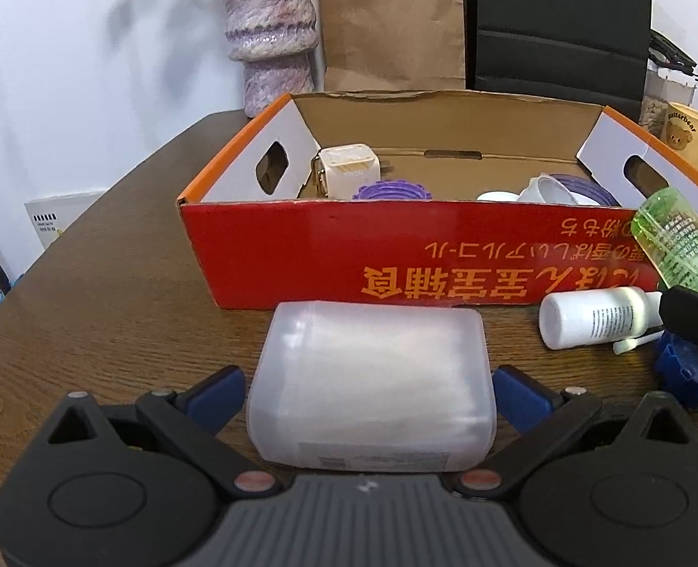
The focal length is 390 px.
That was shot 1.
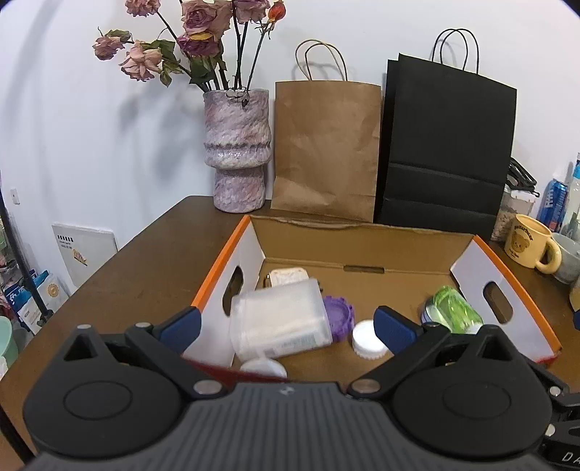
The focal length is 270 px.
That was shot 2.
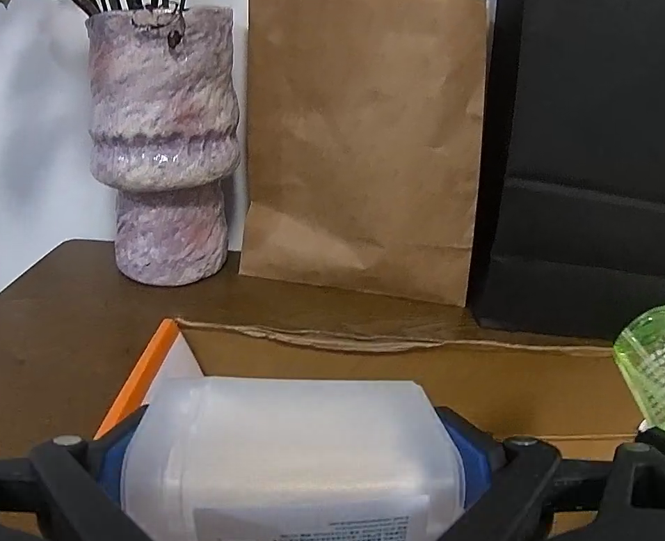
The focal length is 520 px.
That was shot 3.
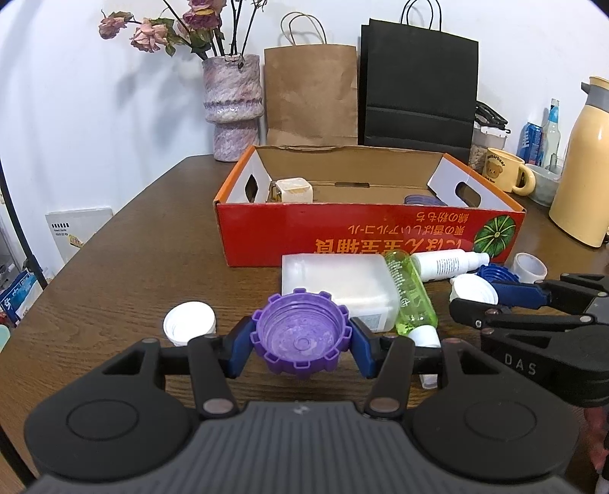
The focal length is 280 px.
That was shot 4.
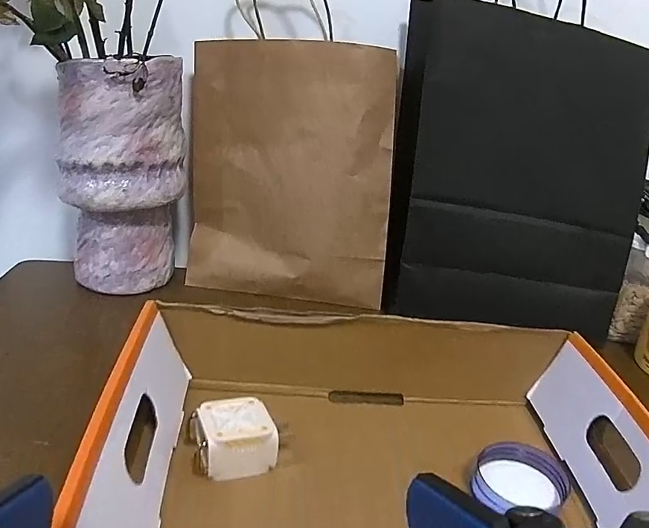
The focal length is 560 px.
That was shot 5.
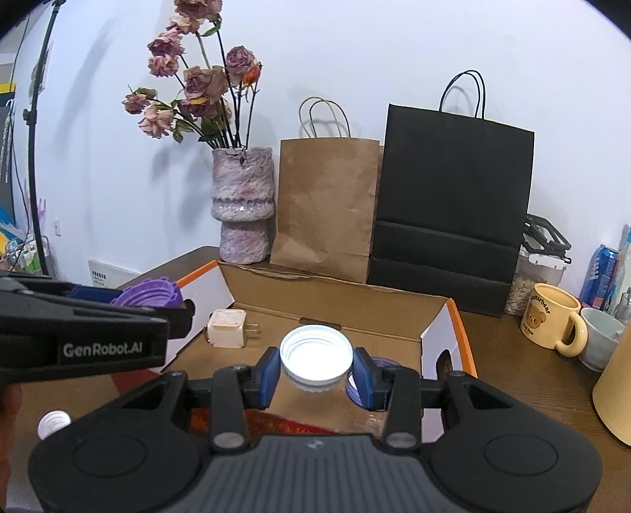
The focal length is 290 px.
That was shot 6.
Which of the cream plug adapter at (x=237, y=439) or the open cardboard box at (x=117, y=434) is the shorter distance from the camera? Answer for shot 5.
I'd say the open cardboard box.
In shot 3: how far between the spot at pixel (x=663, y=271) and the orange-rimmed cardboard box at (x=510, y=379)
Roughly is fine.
It comes to 23 cm.
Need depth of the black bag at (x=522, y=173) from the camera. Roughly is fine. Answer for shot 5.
It's about 52 cm away.
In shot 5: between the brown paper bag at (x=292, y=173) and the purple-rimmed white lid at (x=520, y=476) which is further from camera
The brown paper bag lies farther out.
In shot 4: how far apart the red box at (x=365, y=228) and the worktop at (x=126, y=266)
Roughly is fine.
Close to 27 cm.
